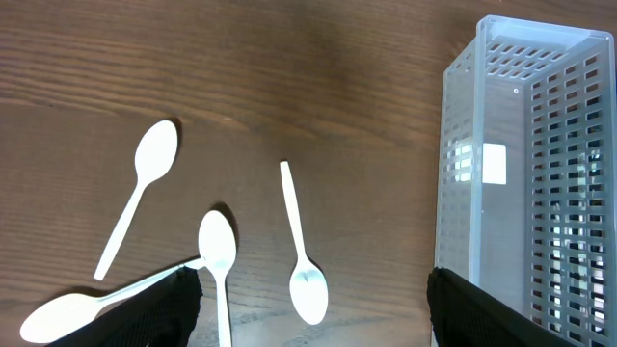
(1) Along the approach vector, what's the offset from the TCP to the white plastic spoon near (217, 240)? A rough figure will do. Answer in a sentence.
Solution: The forward distance from the fingertips along the approach axis to the white plastic spoon near (217, 240) is 18 centimeters.
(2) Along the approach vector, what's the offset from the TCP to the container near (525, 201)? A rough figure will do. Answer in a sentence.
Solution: The forward distance from the fingertips along the approach axis to the container near (525, 201) is 23 centimeters.
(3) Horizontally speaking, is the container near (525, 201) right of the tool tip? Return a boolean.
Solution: True
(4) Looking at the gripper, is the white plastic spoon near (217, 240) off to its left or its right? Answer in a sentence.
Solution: In this image, the white plastic spoon near (217, 240) sits on the gripper's left.
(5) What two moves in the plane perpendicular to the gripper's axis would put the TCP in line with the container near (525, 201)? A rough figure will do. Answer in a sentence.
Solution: The in-plane displacement from the gripper axis to the container near (525, 201) amounts to 24 centimeters to the right and 11 centimeters down.
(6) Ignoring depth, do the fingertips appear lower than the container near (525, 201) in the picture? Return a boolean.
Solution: True.
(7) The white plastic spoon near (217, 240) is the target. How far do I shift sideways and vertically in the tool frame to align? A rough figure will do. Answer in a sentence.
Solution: In the gripper frame, pointing the fingers straight at the white plastic spoon near (217, 240) calls for a shift of 9 centimeters to the left and 12 centimeters down.
